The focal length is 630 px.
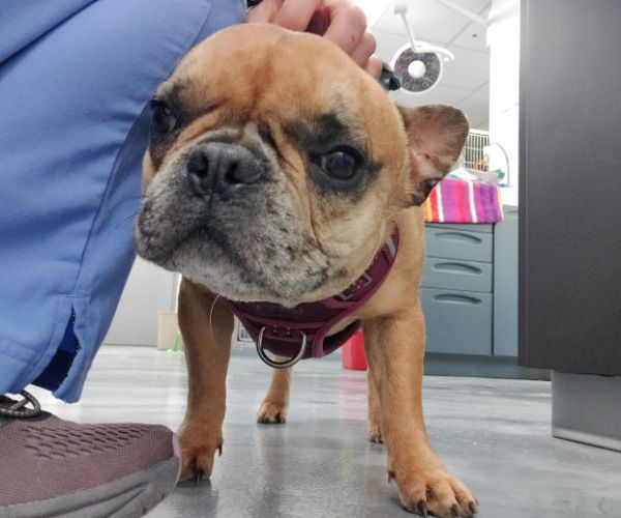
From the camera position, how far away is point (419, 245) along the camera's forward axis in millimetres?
949

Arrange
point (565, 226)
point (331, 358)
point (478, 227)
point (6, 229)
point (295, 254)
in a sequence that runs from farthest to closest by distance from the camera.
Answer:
point (331, 358)
point (478, 227)
point (565, 226)
point (295, 254)
point (6, 229)

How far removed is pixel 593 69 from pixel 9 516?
114 cm

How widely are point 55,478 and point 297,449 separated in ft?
1.80

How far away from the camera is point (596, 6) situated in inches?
45.0

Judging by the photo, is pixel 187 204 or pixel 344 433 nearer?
pixel 187 204

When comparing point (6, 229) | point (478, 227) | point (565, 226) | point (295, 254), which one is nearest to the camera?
point (6, 229)

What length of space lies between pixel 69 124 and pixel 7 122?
0.05 metres

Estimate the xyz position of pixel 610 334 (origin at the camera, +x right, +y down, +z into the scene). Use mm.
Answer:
(523, 131, 1104)

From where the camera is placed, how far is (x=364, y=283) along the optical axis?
84 cm

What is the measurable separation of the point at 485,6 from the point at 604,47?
11.7ft

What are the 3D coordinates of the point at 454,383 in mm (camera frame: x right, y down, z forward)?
(633, 547, 2771)

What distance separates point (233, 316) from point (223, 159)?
15.6 inches

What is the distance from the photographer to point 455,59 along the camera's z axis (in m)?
5.32

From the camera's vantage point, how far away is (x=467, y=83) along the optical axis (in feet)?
19.2

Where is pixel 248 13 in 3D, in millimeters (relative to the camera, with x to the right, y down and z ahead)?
(-92, -366, 944)

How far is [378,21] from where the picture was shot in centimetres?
461

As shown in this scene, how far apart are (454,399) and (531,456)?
0.97 meters

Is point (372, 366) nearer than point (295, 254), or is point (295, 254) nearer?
point (295, 254)

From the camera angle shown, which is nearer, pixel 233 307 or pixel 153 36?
pixel 153 36

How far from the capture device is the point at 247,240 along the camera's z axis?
63cm

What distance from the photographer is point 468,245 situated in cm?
325

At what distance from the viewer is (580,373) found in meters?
1.20
